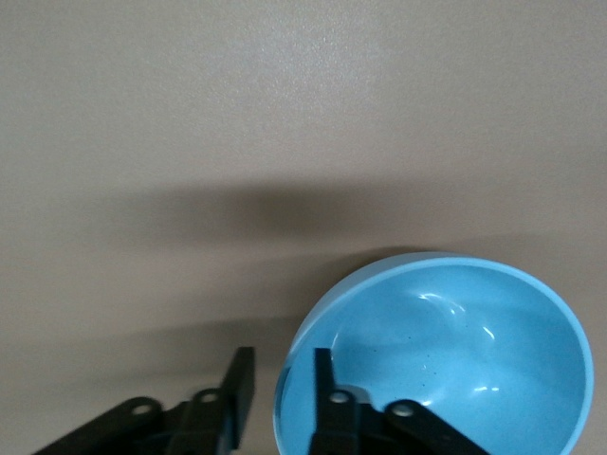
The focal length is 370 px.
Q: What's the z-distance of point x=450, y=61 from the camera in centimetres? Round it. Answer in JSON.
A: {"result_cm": 17}
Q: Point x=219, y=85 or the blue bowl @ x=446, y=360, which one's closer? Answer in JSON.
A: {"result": "point x=219, y=85"}
